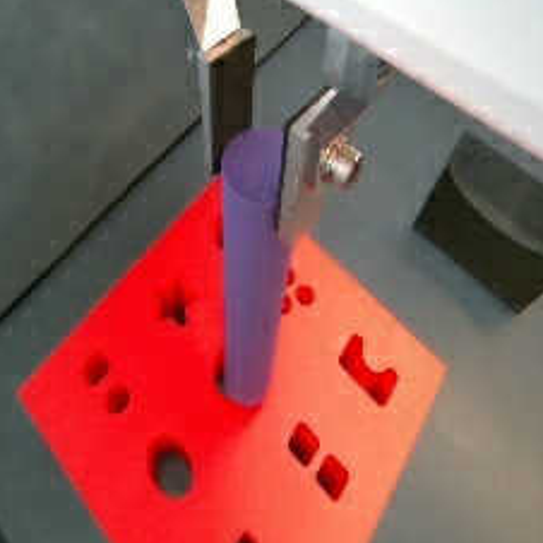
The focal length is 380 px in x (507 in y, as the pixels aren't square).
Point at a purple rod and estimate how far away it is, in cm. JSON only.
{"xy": [255, 260], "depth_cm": 17.0}
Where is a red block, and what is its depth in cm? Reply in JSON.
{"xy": [306, 476], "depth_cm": 25.4}
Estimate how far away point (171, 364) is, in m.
0.281
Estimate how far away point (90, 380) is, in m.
0.287
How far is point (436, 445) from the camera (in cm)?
31.6
